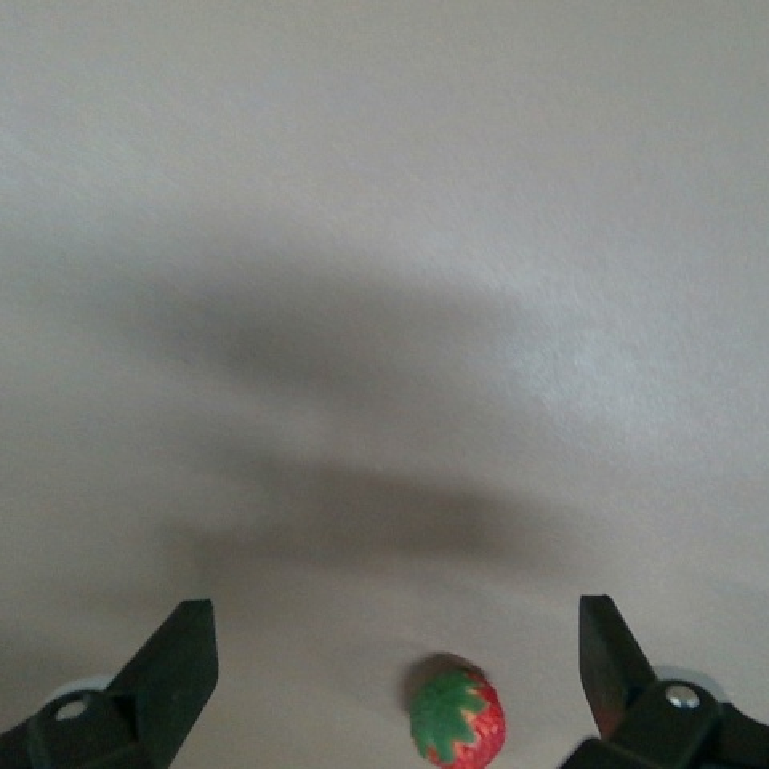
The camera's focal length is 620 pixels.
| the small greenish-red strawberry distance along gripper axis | 2 centimetres. |
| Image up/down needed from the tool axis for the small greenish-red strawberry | Down. |
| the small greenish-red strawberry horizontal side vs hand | Right. |
